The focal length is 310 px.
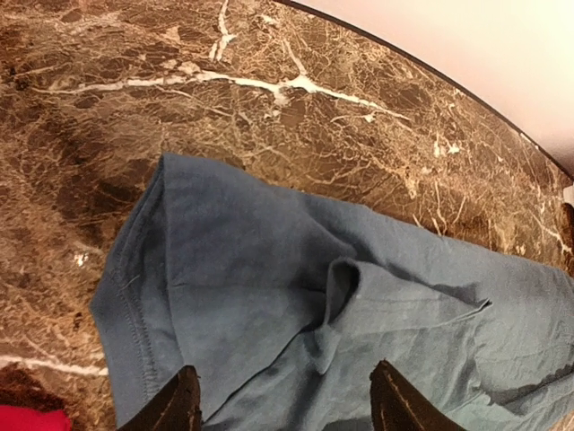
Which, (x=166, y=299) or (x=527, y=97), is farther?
(x=527, y=97)

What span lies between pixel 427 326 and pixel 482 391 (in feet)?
0.294

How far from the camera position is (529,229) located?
29.6 cm

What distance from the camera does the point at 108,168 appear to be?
15.7 cm

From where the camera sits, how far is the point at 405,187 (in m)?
0.227

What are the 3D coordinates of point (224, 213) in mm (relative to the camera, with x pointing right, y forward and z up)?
(-26, 147, 2)

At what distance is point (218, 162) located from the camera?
0.522ft

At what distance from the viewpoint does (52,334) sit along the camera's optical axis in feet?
0.424

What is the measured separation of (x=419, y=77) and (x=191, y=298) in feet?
0.933

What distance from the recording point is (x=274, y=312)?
15.4cm

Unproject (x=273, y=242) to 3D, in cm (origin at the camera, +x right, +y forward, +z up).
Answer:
(-0.3, 15.2, -1.3)

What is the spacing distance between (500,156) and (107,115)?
1.290ft

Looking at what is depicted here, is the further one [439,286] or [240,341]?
[439,286]

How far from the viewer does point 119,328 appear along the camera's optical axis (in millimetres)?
133

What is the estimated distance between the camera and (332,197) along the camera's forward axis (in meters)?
0.202

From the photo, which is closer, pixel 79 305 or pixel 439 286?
pixel 79 305

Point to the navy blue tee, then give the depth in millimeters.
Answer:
(359, 350), 174 millimeters

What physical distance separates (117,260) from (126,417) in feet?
0.290
